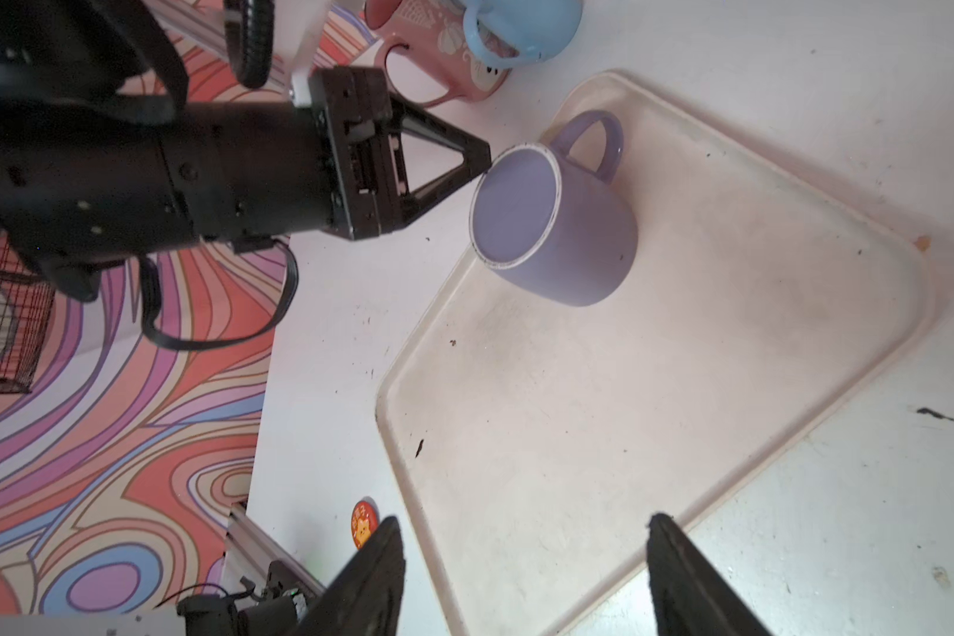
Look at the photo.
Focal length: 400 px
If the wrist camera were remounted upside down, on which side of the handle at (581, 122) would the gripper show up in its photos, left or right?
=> right
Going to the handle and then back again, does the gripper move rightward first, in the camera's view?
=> yes
